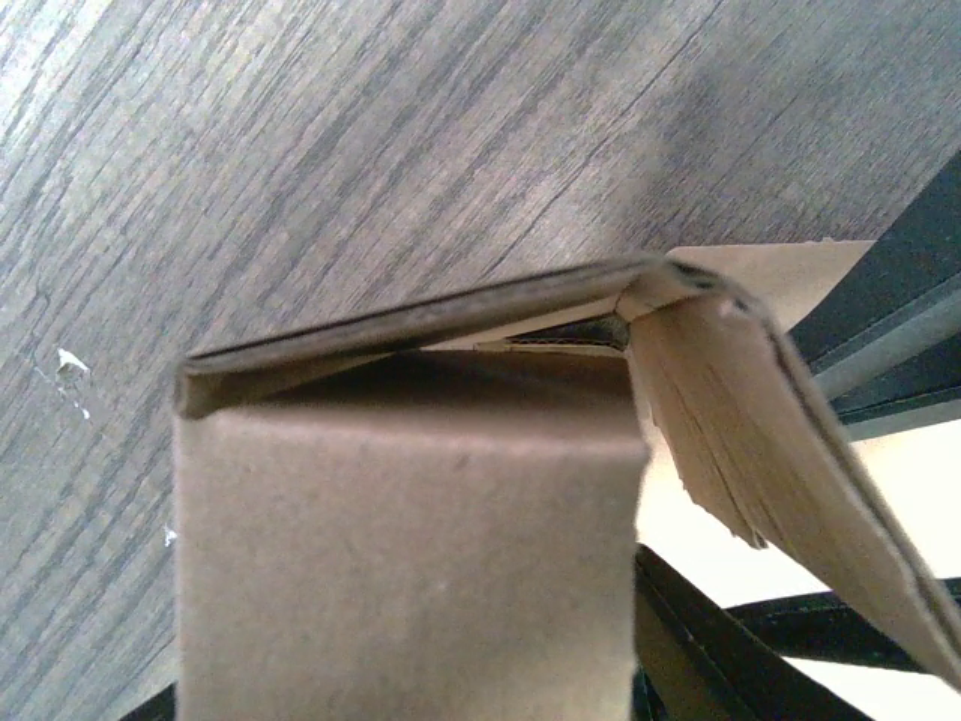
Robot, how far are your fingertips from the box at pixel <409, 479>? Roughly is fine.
Approx. 5 centimeters
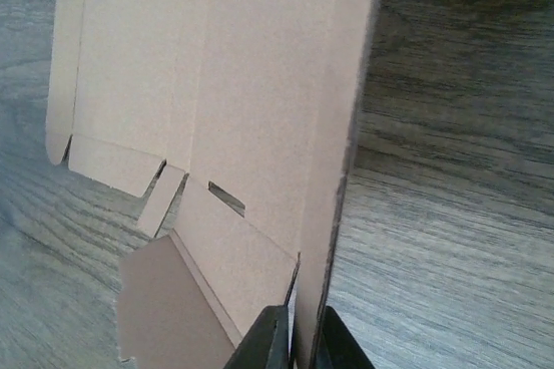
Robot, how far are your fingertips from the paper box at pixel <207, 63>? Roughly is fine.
Approx. 19 centimeters
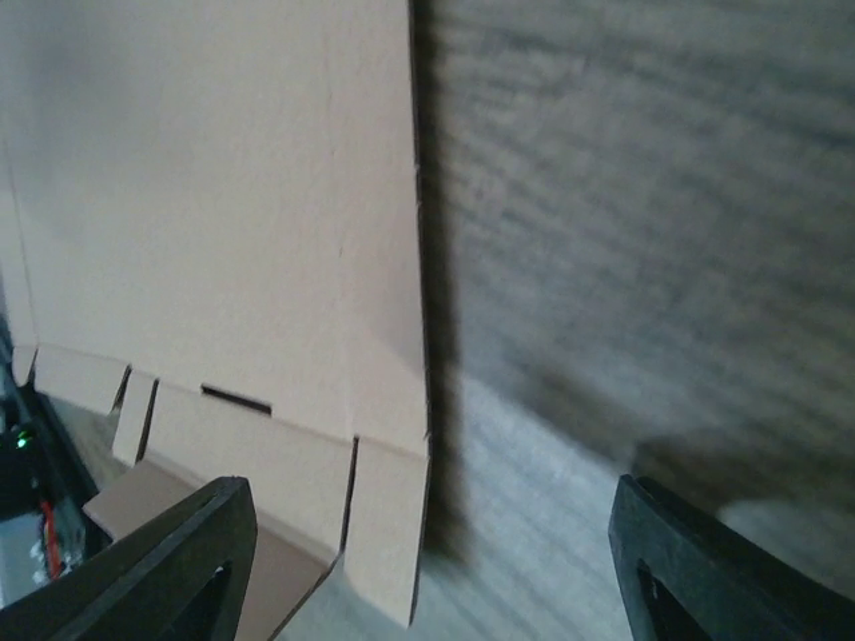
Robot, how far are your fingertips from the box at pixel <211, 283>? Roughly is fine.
Approx. 13 centimeters
